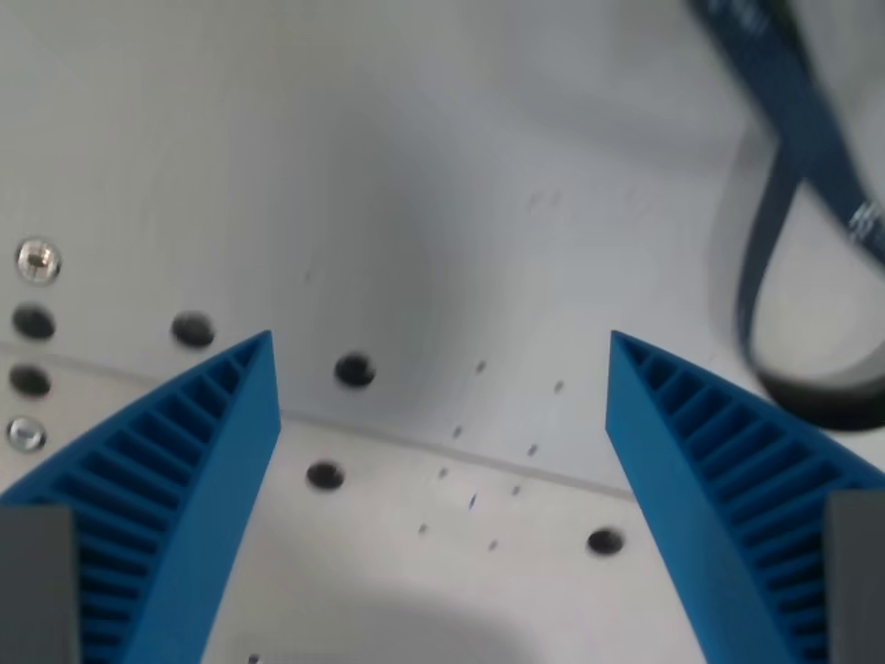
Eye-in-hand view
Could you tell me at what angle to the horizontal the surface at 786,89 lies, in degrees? 8 degrees
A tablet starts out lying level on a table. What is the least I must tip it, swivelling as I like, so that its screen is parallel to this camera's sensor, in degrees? 28 degrees
